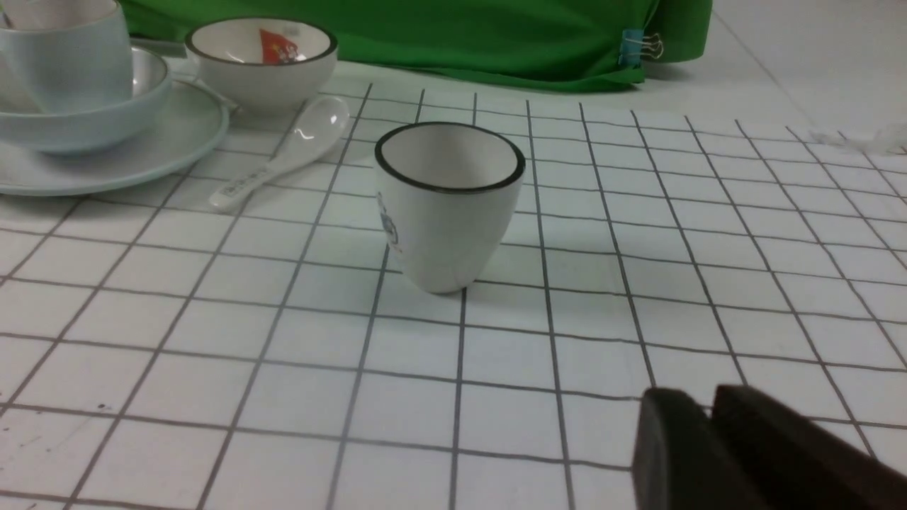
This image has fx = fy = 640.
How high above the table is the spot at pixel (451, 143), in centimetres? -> 6.8 centimeters.
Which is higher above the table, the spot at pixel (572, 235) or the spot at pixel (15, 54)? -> The spot at pixel (15, 54).
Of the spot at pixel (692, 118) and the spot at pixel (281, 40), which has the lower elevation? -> The spot at pixel (692, 118).
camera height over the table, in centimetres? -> 22.9 centimeters.
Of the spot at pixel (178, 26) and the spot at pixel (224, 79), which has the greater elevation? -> The spot at pixel (224, 79).
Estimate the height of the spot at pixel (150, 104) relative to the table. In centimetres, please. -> 4.5 centimeters.
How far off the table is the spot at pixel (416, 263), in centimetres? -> 2.4 centimeters.
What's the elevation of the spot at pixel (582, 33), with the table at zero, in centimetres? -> 4.5 centimeters.
